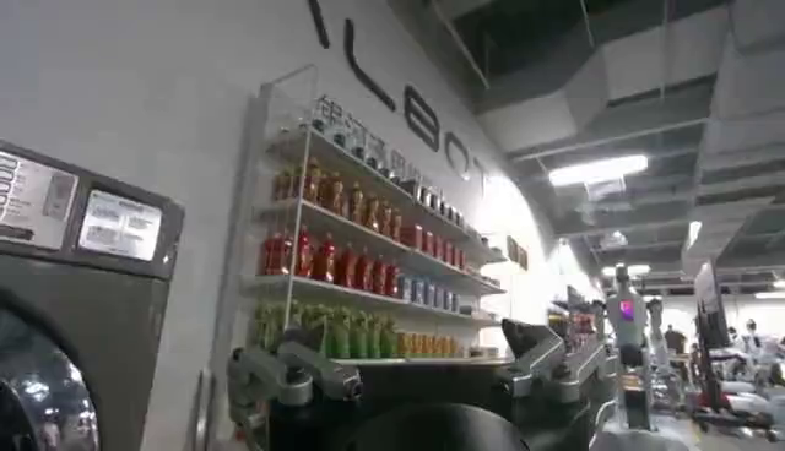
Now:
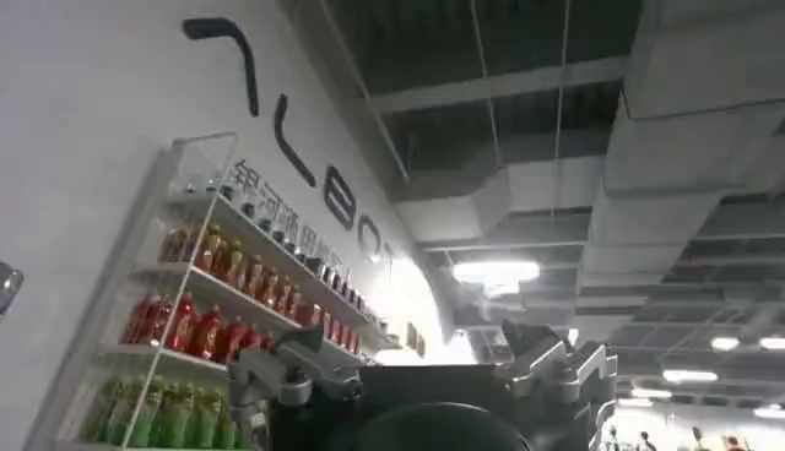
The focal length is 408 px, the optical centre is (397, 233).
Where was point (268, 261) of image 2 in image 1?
[366, 188]
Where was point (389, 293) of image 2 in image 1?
[485, 208]
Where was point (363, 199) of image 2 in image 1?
[445, 115]
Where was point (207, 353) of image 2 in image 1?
[330, 277]
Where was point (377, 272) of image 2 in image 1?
[470, 188]
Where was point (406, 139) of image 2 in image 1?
[481, 41]
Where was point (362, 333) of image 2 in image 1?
[465, 249]
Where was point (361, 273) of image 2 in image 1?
[454, 192]
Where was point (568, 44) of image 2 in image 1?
out of view
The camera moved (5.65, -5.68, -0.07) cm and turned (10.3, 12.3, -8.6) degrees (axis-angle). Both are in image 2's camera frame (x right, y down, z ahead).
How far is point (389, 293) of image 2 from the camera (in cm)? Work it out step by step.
Same point in image 1: (485, 208)
Lens distortion: small
Without the rotation = (485, 208) rotated by (-10.3, -12.3, 8.6) degrees = (394, 288)
Shift in x = 394 - 389 = 5 px, too small to triangulate
Depth ≈ 500.4 cm
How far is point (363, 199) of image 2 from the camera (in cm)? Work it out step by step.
Same point in image 1: (445, 115)
Lens distortion: small
Without the rotation = (445, 115) rotated by (-10.3, -12.3, 8.6) degrees = (368, 193)
Shift in y = 193 - 199 = -6 px, too small to triangulate
Depth ≈ 432.7 cm
